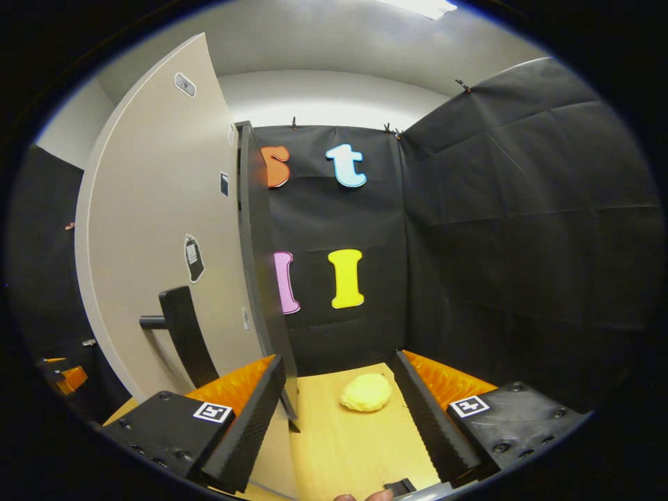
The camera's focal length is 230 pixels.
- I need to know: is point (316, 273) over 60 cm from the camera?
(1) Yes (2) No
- (1) Yes
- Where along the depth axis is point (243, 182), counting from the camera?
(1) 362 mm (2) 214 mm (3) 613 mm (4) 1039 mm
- (1) 362 mm
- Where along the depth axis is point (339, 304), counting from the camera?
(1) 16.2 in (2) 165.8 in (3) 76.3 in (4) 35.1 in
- (4) 35.1 in
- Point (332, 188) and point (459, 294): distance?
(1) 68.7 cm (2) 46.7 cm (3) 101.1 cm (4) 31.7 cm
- (1) 68.7 cm
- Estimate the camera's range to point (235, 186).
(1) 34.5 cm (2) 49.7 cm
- (1) 34.5 cm
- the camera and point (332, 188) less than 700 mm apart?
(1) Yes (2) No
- (2) No
